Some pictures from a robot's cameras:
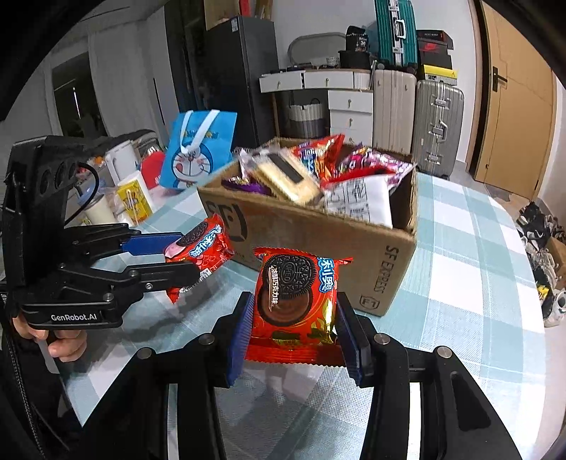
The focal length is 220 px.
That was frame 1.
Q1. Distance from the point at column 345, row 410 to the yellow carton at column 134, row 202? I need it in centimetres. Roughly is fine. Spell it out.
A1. sixty-nine centimetres

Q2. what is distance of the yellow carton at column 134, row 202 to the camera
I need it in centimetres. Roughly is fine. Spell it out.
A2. fifty-one centimetres

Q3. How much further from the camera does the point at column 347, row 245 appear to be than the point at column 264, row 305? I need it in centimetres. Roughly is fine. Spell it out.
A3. five centimetres

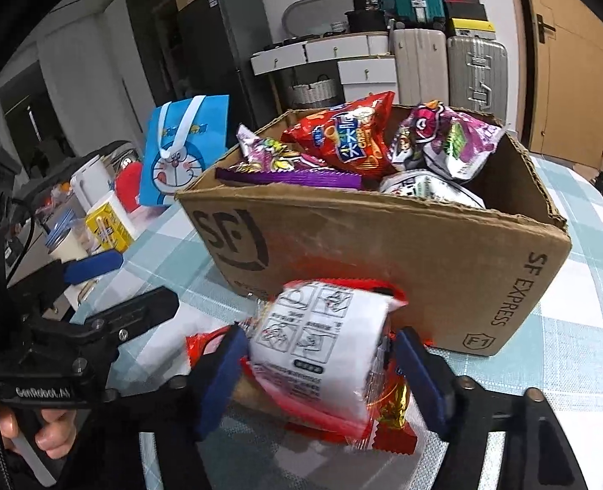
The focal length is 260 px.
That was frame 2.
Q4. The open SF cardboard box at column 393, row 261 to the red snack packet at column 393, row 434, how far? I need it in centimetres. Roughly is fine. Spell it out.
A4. nine centimetres

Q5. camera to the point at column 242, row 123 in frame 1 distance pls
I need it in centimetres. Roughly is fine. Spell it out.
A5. two hundred six centimetres

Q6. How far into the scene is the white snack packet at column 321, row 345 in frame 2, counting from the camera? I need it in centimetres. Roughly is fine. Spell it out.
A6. nine centimetres

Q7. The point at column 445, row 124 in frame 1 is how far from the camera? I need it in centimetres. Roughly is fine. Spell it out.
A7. one hundred fifteen centimetres

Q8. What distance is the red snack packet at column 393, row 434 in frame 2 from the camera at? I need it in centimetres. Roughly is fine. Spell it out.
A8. eleven centimetres

